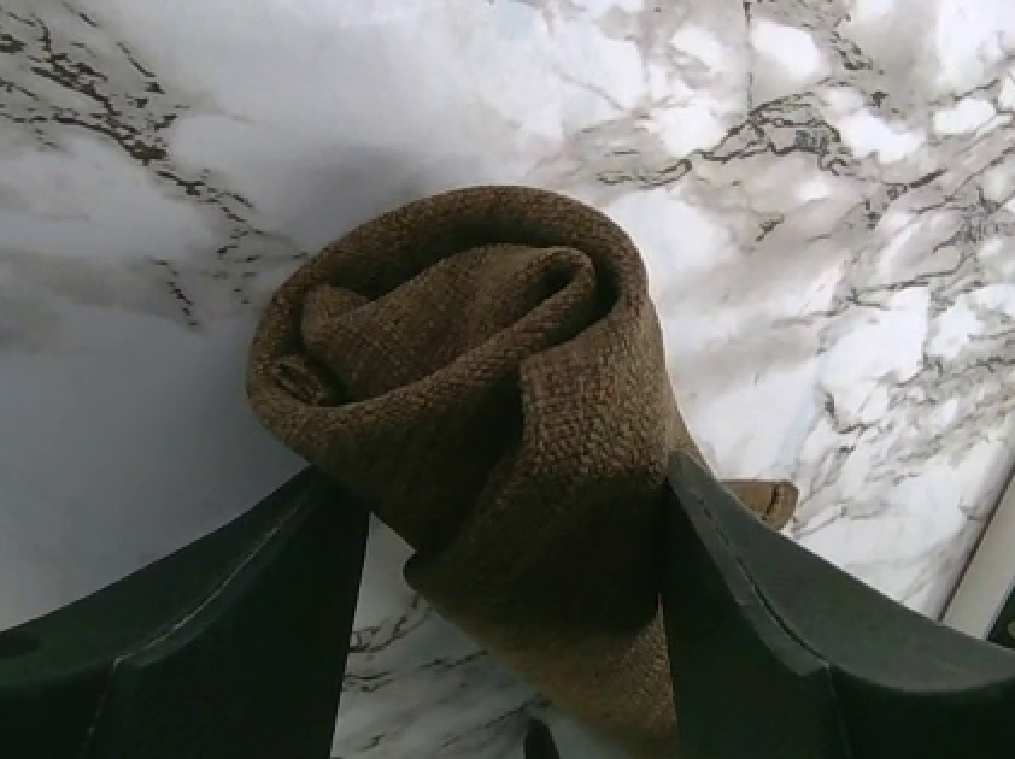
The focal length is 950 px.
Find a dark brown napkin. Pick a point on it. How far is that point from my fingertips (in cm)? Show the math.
Where the fingertips would meet: at (508, 470), depth ≈ 14.9 cm
Dark brown napkin: at (459, 362), depth ≈ 11.9 cm
Ahead = object depth - fingertip depth = 11.9 - 14.9 = -3.0 cm
Right of the fingertips ≈ -0.5 cm
Down from the fingertips ≈ -1.7 cm
Distance = √(ahead² + right² + down²) = √((-3.0)² + (-0.5)² + (-1.7)²) = 3.5 cm
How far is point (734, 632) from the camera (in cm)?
8.4
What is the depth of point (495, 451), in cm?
12.2
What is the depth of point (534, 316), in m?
0.122
